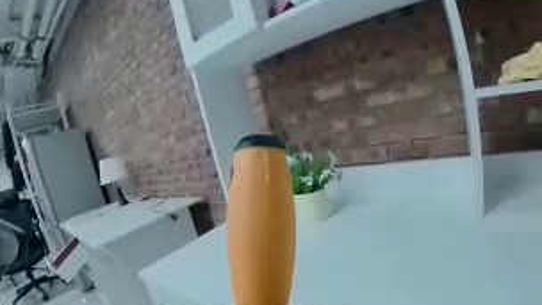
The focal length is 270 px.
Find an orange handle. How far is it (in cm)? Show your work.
Pixel: (261, 204)
Endpoints: (230, 263), (293, 263)
Apparent size = 293 - 230 = 63 px
Actual size ≈ 2.4 cm
Distance from the camera = focal length · actual size / apparent size = 270 · 2.4 / 63 = 10.3 cm
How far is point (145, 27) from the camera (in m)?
1.364
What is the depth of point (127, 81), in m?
1.631
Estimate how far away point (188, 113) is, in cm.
135.8
